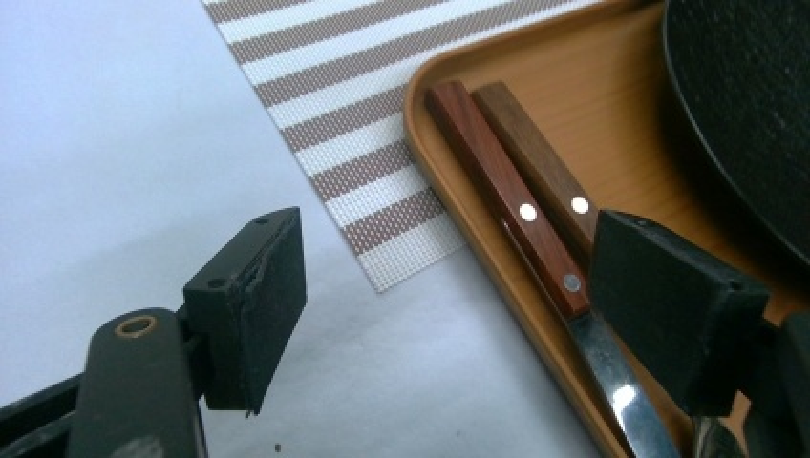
How far should the jaws open to grab the wooden handle at 474,142? Tell me briefly. -> Edge to edge, the wooden handle at 474,142 spans 0.014 meters.
Sanity check: how long is the wooden handle at 474,142 really? Tell me briefly. -> Lengthwise, the wooden handle at 474,142 comes in at around 0.097 meters.
How far away from the viewer does the wooden tray at 577,63 sit? Tell me briefly. -> In camera coordinates, the wooden tray at 577,63 has a depth of 0.192 meters.
From where this photo was taken, how far away is the wooden handle at 474,142? Tell me briefly. -> Along the camera's viewing axis, the wooden handle at 474,142 is 0.153 meters out.
